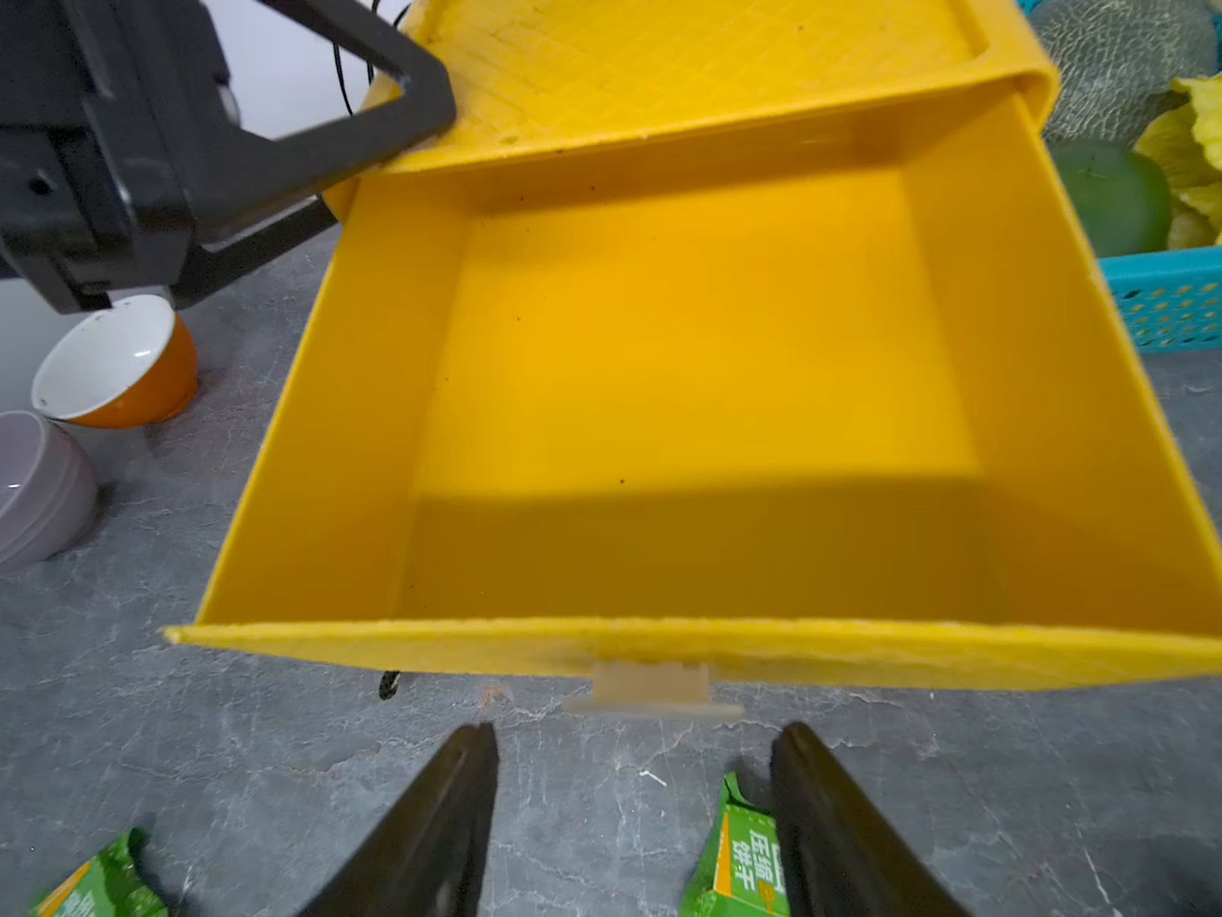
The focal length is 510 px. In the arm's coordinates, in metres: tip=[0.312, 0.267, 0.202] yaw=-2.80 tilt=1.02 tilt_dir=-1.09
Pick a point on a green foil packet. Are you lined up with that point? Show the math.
Green foil packet: pixel (735, 886)
Where the gripper would land if lowered vertically: (718, 774)
Gap right in the image ~ 0.006 m
Gap up in the image ~ -0.039 m
Image right, in the arm's axes = (cos(yaw), sin(yaw)) = (cos(-2.80), sin(-2.80)) = (-0.942, -0.335)
Image up, in the arm's axes = (-sin(yaw), cos(yaw)) = (0.335, -0.942)
Move = gap right * image right + gap up * image up = 0.006 * (-0.942, -0.335) + (-0.039) * (0.335, -0.942) = (-0.019, 0.035) m
Goal = tip + move = (0.312, 0.267) + (-0.019, 0.035) = (0.293, 0.302) m
Length of the move = sqrt((-0.019)**2 + 0.035**2) = 0.040 m
Lined up (within 0.02 m)? 0.040 >= 0.02, so no
